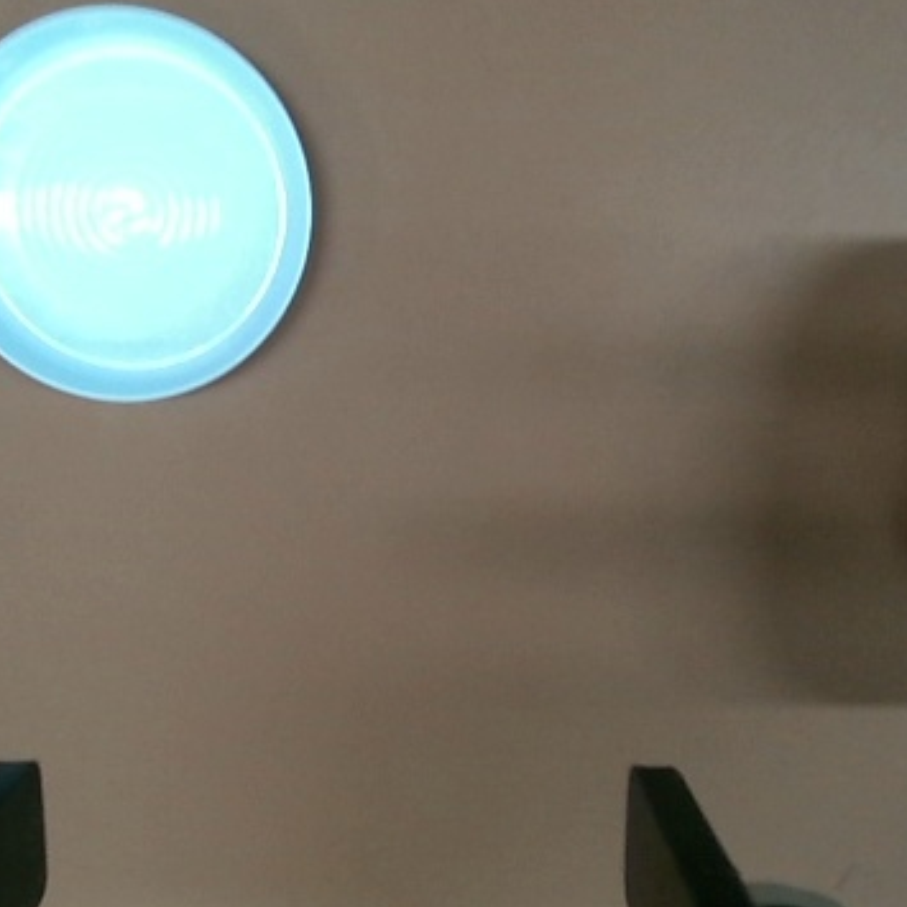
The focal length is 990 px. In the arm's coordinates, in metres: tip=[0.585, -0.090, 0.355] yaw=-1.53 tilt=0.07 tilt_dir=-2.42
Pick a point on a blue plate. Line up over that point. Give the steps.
Blue plate: pixel (118, 200)
Going straight down, the gripper lands at: (348, 471)
Gap right in the picture ≈ -0.111 m
Gap up in the picture ≈ 0.141 m
Picture right, in the arm's axes = (cos(yaw), sin(yaw)) = (cos(-1.53), sin(-1.53)) = (0.041, -0.999)
Picture up, in the arm's axes = (-sin(yaw), cos(yaw)) = (0.999, 0.041)
Move = gap right × picture right + gap up × picture up = -0.111 × (0.041, -0.999) + 0.141 × (0.999, 0.041) = (0.136, 0.117) m
New position = tip + move = (0.585, -0.090) + (0.136, 0.117) = (0.721, 0.027) m
Length of the move = √(0.136² + 0.117²) = 0.179 m
Already lined up (within 0.02 m)? 0.179 ≥ 0.02, so no
